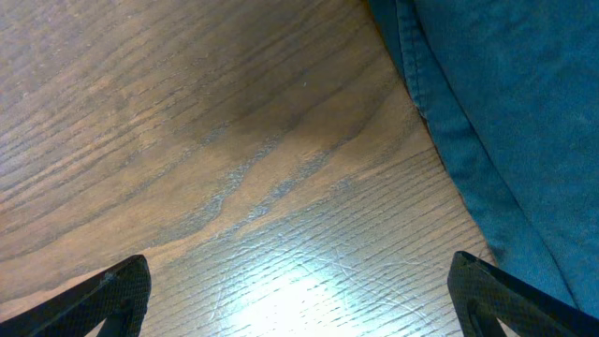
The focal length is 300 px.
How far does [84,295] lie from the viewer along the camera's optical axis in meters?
0.068

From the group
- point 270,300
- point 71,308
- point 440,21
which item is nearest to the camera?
point 71,308

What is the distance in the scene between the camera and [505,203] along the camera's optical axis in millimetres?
157

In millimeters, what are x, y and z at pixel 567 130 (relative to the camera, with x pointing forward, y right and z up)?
(152, 137, 19)

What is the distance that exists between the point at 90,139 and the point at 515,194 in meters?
0.242

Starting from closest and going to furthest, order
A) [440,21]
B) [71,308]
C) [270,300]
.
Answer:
[71,308] → [440,21] → [270,300]

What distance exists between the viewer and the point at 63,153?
0.186 m

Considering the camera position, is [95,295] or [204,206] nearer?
[95,295]

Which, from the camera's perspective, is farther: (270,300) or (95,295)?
(270,300)

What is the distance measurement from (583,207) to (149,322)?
250 mm

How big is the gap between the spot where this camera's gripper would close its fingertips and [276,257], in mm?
82

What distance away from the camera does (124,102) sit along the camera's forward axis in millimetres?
180

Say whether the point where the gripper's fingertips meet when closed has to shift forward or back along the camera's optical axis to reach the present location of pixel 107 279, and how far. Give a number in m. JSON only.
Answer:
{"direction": "back", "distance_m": 0.019}

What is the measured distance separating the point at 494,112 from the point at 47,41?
259 millimetres

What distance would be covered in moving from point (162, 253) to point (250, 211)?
0.061m

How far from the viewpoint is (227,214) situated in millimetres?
176

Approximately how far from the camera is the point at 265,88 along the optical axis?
170 millimetres

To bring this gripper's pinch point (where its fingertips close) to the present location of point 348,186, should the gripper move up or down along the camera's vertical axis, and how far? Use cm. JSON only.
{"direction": "up", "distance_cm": 2.4}

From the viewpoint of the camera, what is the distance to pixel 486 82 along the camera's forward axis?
0.155 metres

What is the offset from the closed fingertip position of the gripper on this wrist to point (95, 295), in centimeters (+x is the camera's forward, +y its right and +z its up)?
(-2.4, -4.7, 0.5)

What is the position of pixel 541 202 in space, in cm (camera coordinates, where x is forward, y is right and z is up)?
(15.5, 12.6, -1.8)

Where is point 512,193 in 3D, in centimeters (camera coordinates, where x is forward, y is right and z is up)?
(15.6, 11.2, -1.4)

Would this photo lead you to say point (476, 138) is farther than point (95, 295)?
Yes

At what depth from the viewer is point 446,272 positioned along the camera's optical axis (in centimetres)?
16.4

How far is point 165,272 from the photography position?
0.599ft

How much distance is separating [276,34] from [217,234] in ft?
0.390

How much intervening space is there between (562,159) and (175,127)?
20.8cm
